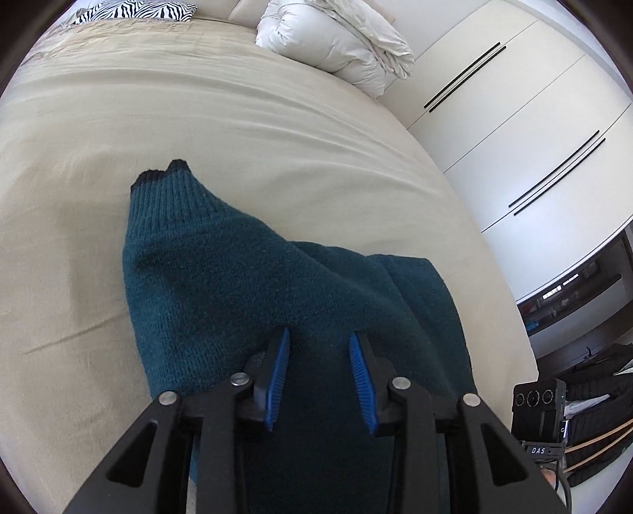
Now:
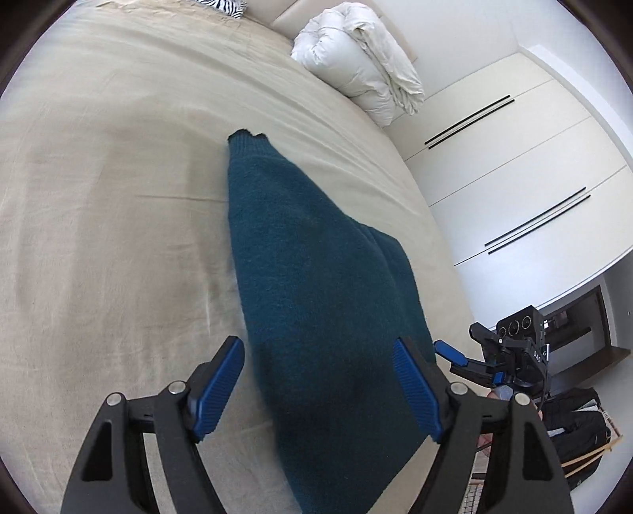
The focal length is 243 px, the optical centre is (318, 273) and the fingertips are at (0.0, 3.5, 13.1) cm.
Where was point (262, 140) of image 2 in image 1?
[179, 177]
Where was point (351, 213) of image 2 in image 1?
[355, 236]
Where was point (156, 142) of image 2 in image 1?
[27, 254]
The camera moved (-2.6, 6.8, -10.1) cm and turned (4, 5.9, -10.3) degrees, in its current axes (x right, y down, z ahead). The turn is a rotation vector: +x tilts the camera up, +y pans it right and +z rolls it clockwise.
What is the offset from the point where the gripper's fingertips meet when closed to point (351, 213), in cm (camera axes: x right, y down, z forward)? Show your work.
Same point in image 1: (355, 236)
Lens distortion: small
Corrected for the turn = (355, 236) rotated by (-4, -5.9, 10.3) degrees = (334, 258)
Parallax in y = 258 - 213 = 45 px
Pixels from centre = 258 - 273 = -15 px
Depth = (focal length · move down - pixels from centre · move ahead) / parallax = (243 · 6.8 - (-15) · (-10.1)) / 45 = (1652.4 - 151.5) / 45 = 1500.9 / 45 = 33.4 cm
Right of the camera ≈ 4.7 cm
Down from the camera ≈ -8.6 cm
Offset = (right, down, depth) - fingertips = (4.7, -8.6, 33.4) - (0.0, 3.5, 13.1) = (4.7, -12.1, 20.3) cm
Between the fingers? no
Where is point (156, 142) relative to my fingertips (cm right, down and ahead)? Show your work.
Same point in image 1: (27, 254)
Lens distortion: too large to triangulate
Depth ≈ 13.9 cm
Right of the camera ≈ -12.8 cm
Down from the camera ≈ -10.4 cm
Offset = (right, down, depth) - fingertips = (-12.8, -10.4, 13.9) - (0.0, 3.5, 13.1) = (-12.8, -13.9, 0.8) cm
Between the fingers? no
